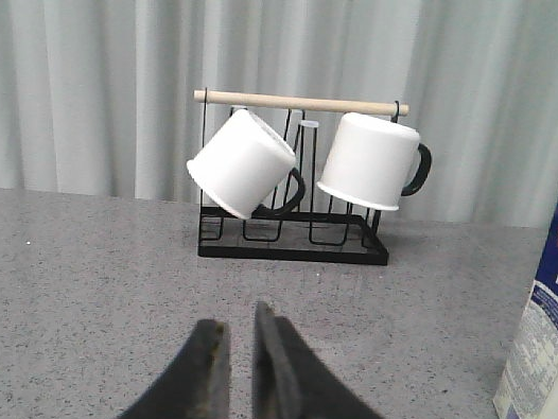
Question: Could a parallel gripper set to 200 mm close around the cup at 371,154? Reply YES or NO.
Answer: YES

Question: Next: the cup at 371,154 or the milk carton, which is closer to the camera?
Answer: milk carton

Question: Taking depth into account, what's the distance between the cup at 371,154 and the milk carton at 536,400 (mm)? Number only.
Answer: 277

